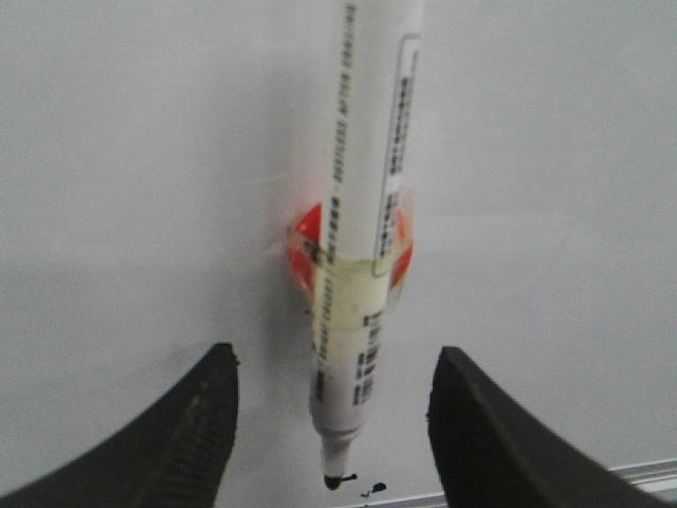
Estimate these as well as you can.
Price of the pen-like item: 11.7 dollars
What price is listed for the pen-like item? 11.7 dollars
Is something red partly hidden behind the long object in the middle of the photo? Yes, something red is partly hidden behind it.
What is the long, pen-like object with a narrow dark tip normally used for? Writing or drawing
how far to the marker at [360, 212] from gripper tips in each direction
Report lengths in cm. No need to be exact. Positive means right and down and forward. (+0, -4, +0)
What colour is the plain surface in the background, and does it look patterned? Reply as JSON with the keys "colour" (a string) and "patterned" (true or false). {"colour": "grey", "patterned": false}
